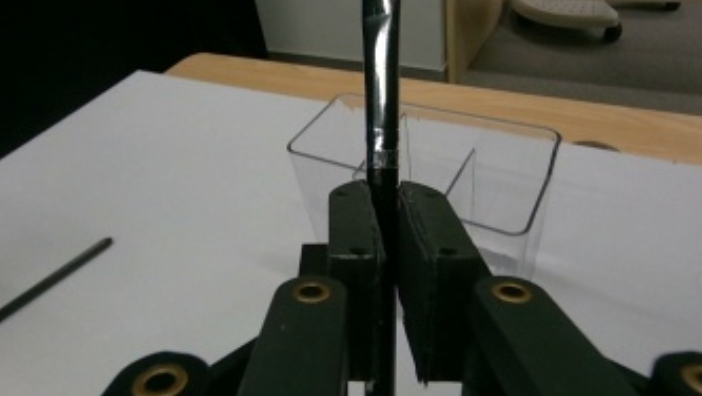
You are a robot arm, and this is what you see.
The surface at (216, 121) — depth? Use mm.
~477 mm.
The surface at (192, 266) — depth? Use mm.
~331 mm.
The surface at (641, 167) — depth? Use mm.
~336 mm.
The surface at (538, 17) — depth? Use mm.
~1688 mm.
